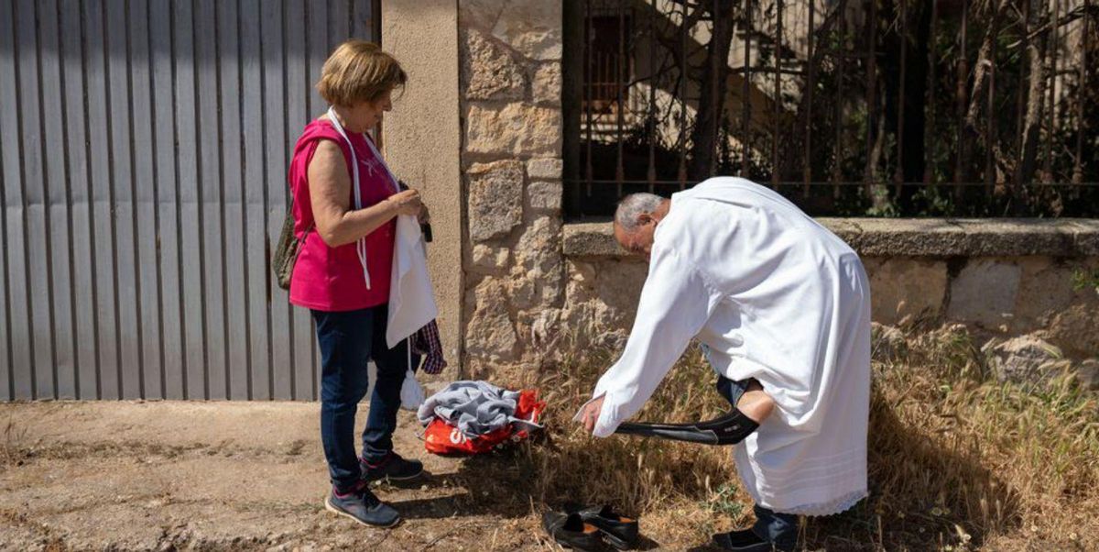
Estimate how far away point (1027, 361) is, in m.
4.77
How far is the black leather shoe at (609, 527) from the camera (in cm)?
379.7
